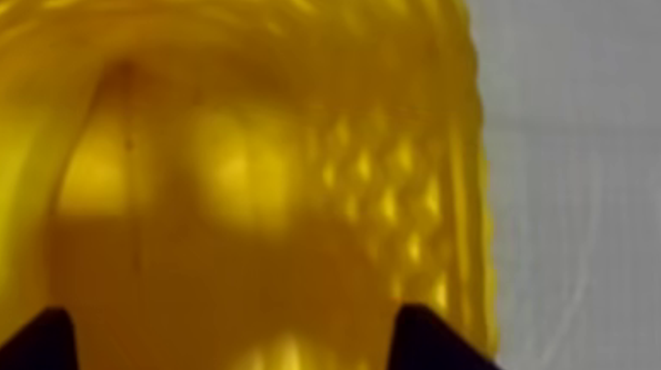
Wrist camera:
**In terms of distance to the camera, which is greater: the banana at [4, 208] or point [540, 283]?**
point [540, 283]

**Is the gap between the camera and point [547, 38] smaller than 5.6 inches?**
no

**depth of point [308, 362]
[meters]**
0.250 meters

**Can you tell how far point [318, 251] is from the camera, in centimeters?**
24.8 centimeters

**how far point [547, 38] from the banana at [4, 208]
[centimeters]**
24.9 centimeters

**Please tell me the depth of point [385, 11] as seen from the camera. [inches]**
7.8 inches

